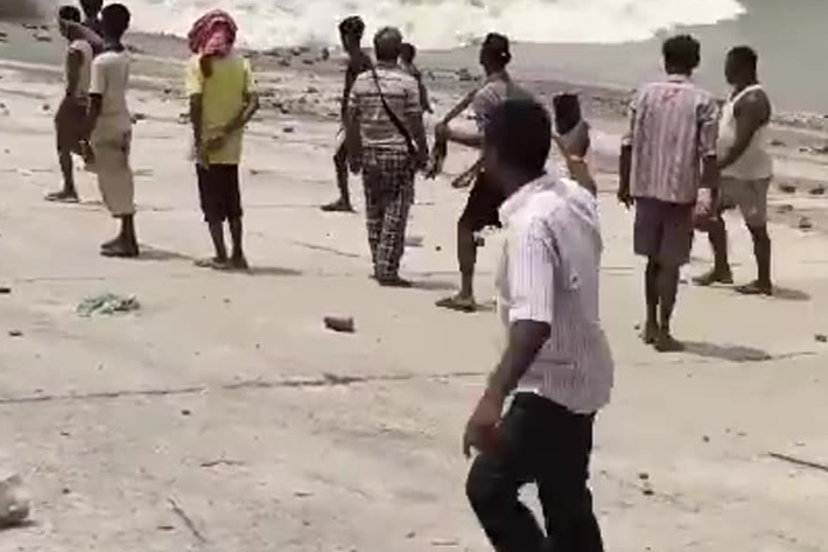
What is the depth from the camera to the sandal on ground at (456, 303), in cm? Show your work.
Opposite edges: (435, 301), (477, 307)
Physical size across the view ≈ 22.0 cm
Size in pixels = √((477 − 435)² + (307 − 301)²) = 42 px
Focal length ≈ 2060 px
Depth = focal length × physical size / size in pixels = 2060 × 22.0 / 42 = 1079.0 cm
